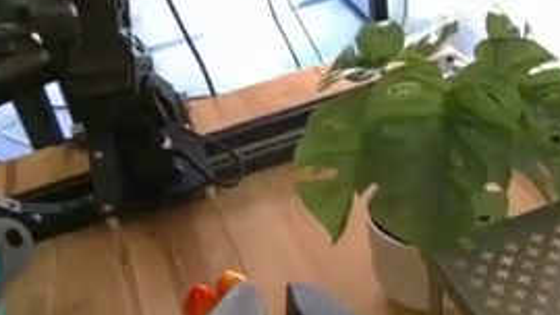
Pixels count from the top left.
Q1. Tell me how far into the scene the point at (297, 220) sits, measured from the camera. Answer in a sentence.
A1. The point at (297, 220) sits 65.1 cm from the camera.

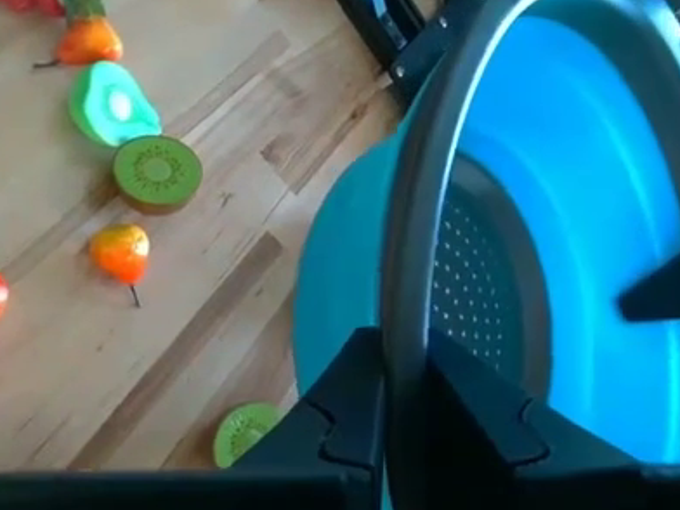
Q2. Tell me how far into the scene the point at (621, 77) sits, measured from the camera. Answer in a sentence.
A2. The point at (621, 77) sits 17.4 cm from the camera.

